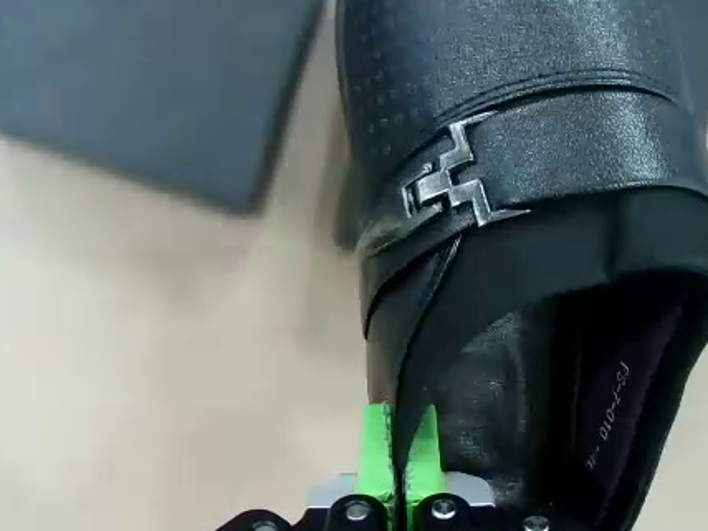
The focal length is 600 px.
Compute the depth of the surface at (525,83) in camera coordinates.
0.104 m
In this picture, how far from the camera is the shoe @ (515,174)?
0.101 m
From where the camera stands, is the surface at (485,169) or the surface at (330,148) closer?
the surface at (485,169)
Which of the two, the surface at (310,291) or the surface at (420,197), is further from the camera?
the surface at (310,291)
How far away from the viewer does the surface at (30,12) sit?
0.316 m
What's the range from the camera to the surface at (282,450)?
0.387 m
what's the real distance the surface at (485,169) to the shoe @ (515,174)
0.006 m
